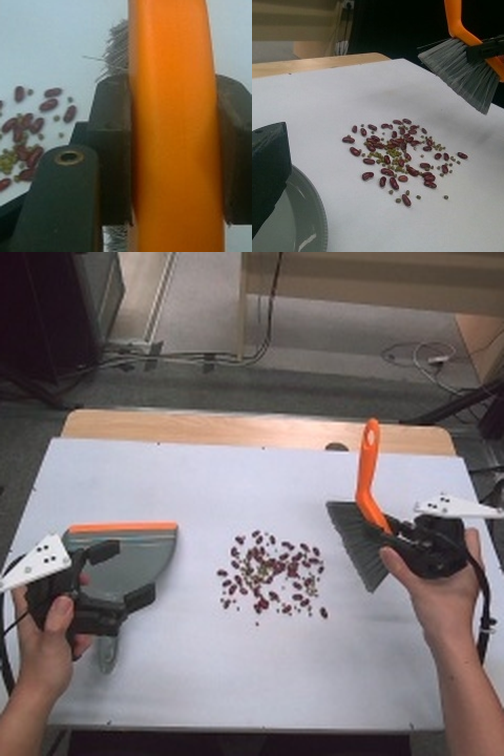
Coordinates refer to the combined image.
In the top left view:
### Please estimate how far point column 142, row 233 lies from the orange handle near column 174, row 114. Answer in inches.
The distance is about 1.1in.

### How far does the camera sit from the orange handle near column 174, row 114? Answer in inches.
Its depth is about 3.0in.

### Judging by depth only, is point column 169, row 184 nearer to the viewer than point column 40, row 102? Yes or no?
yes

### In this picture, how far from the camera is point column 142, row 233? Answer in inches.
It's 3.1in away.

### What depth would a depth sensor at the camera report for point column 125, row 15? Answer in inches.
Roughly 13.7in from the viewpoint.

